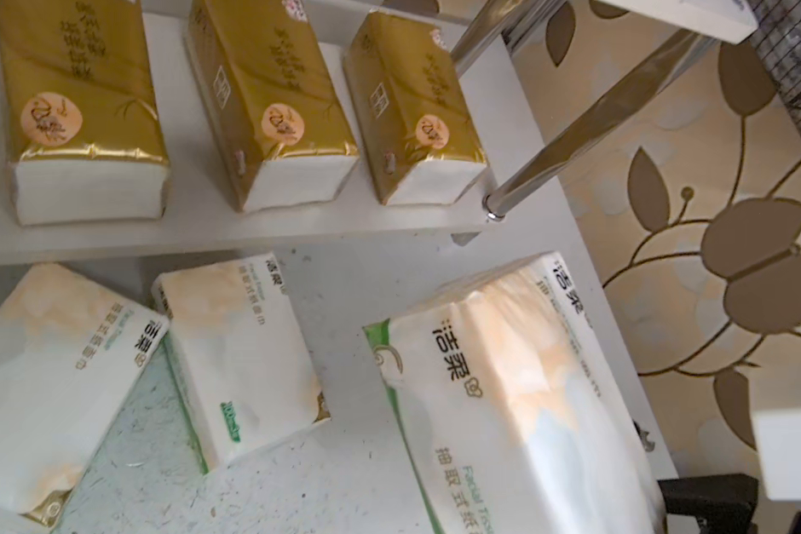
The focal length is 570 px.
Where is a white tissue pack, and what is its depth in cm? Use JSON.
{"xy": [515, 425], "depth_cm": 18.7}
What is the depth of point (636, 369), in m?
0.811
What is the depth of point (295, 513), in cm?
44.0
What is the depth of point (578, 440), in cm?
19.9
